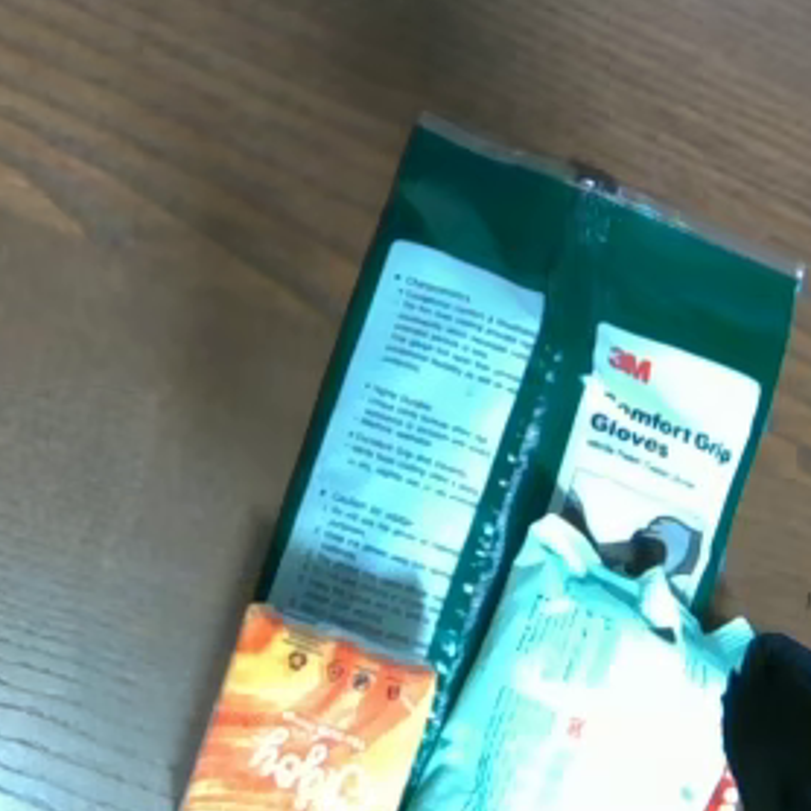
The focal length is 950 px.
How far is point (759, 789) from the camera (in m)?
0.09
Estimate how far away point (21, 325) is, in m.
0.27
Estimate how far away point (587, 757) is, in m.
0.24
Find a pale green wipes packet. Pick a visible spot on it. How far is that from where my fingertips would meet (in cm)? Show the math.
Where the fingertips would meet: at (327, 687), depth ~ 9.5 cm
Pale green wipes packet: at (579, 754), depth ~ 24.5 cm
Ahead = object depth - fingertip depth = 24.5 - 9.5 = 15.0 cm
Right of the fingertips ~ 6.4 cm
Down from the fingertips ~ 7.1 cm
Straight-line distance = sqrt(ahead**2 + right**2 + down**2) = sqrt(15.0**2 + 6.4**2 + 7.1**2) = 17.8 cm
